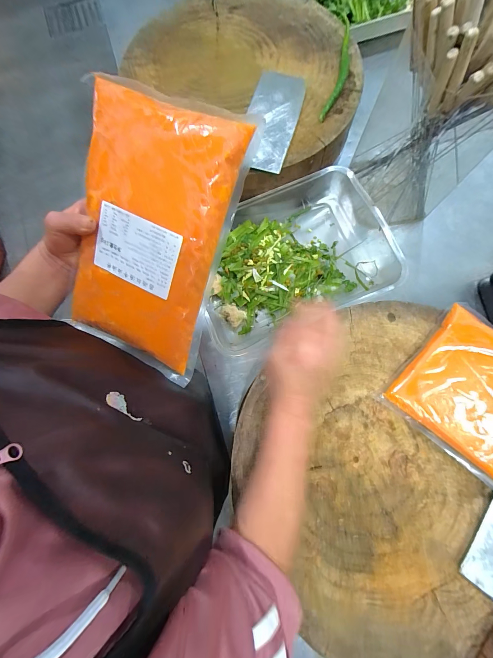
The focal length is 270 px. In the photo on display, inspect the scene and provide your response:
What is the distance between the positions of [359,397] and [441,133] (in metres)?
0.397

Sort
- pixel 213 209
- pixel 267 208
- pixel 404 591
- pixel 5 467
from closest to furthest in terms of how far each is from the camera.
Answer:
pixel 5 467 → pixel 213 209 → pixel 404 591 → pixel 267 208

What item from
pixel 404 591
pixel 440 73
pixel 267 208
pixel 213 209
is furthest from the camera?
pixel 267 208

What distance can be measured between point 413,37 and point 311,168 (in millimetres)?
195

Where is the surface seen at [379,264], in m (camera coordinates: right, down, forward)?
(0.241, -0.116, 0.498)

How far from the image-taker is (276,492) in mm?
292

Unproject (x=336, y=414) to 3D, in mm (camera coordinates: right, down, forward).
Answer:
(124, 118, 380)

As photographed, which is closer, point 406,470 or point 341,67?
point 406,470

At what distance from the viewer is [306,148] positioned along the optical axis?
0.475m

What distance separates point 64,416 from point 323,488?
321mm

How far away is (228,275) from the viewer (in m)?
0.515

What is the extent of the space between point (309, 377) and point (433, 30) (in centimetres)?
39.8

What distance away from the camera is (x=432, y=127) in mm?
401

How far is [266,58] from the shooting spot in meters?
0.522

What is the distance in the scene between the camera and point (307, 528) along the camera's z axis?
34.8 centimetres

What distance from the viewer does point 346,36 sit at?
511mm

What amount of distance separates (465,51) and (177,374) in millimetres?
454

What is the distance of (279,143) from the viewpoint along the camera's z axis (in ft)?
1.544

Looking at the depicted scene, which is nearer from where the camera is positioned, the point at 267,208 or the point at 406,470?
the point at 406,470

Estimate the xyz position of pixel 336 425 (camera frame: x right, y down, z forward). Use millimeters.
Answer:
(124, 132, 377)

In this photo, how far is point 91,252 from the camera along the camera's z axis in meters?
0.311

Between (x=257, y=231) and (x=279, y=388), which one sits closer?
(x=279, y=388)

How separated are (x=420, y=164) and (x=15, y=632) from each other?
63.2cm
